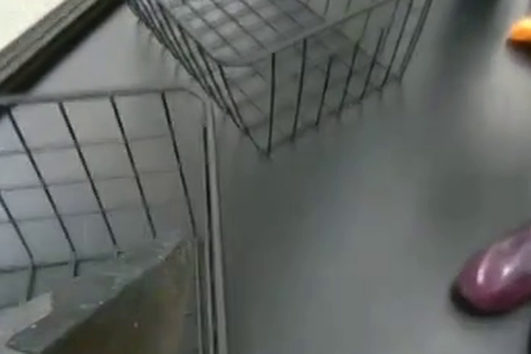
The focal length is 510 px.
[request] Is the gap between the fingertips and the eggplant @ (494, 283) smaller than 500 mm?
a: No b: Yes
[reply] b
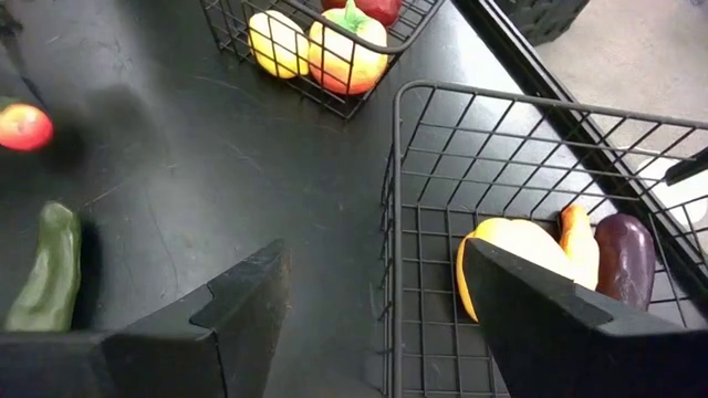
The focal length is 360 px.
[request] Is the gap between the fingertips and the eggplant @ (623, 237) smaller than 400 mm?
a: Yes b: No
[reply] a
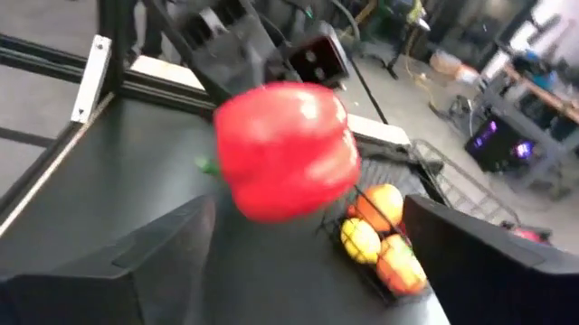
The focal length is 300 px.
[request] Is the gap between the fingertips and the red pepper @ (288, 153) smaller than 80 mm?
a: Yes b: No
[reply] a
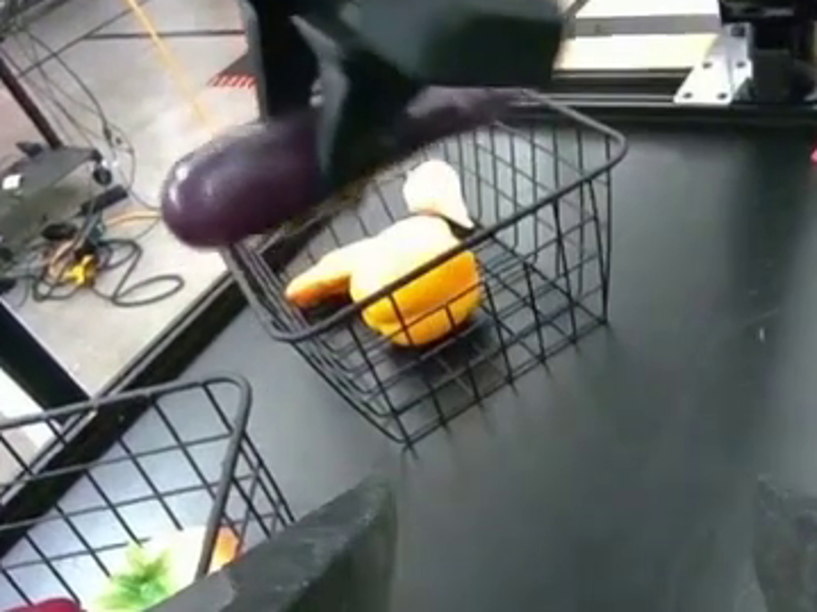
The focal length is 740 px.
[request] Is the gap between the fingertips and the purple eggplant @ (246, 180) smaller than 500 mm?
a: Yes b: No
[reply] a
